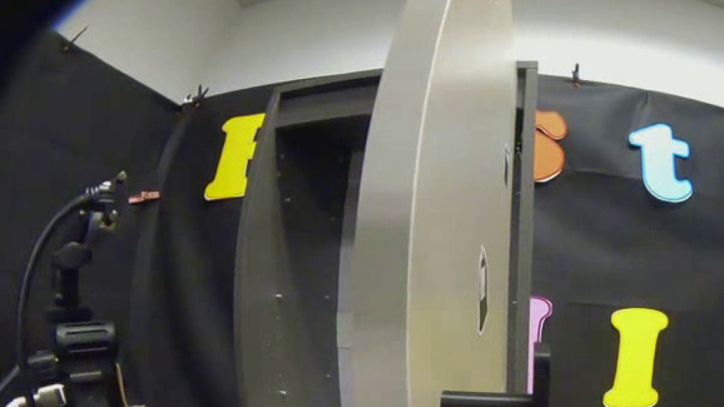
closer one (pixel column 550, row 45, pixel column 343, row 138):
pixel column 343, row 138
pixel column 554, row 393 z distance from camera:
75.1 cm
farther of pixel column 232, row 361 and pixel column 665, row 222:
pixel column 232, row 361
camera depth of pixel column 231, row 99:
132.7 cm
pixel column 668, row 98 depth:
89.4 cm
true distance pixel column 665, row 222 to pixel column 343, row 138:
79.1 cm
